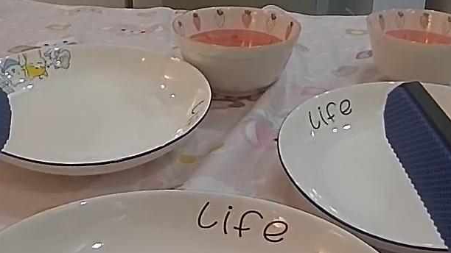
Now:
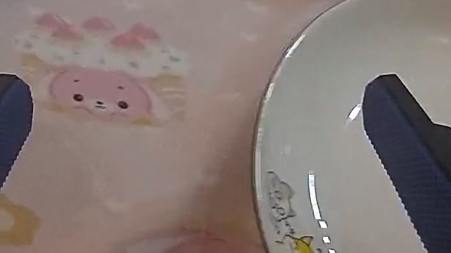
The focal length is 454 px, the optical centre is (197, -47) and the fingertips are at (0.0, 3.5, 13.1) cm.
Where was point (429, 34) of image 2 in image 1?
[159, 237]
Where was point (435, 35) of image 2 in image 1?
[168, 237]
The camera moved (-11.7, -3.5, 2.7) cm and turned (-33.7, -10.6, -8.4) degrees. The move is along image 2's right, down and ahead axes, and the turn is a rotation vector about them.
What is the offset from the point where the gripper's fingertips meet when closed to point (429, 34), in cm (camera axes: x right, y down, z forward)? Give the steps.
Same point in image 1: (159, 237)
Lens distortion: too large to triangulate
Depth by eye ≈ 22.6 cm
Right of the camera ≈ 12.9 cm
Down from the camera ≈ 4.5 cm
From the fingertips = (right, down, depth) - fingertips = (12.9, 4.5, 22.6) - (0.0, 3.5, 13.1) = (12.9, 1.0, 9.5) cm
Is that point where the fingertips would close? no
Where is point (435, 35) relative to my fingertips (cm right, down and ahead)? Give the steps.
Same point in image 1: (168, 237)
Lens distortion: too large to triangulate
Depth by eye ≈ 22.6 cm
Right of the camera ≈ 13.3 cm
Down from the camera ≈ 4.6 cm
From the fingertips = (right, down, depth) - fingertips = (13.3, 4.6, 22.6) - (0.0, 3.5, 13.1) = (13.3, 1.1, 9.5) cm
Is that point where the fingertips would close? no
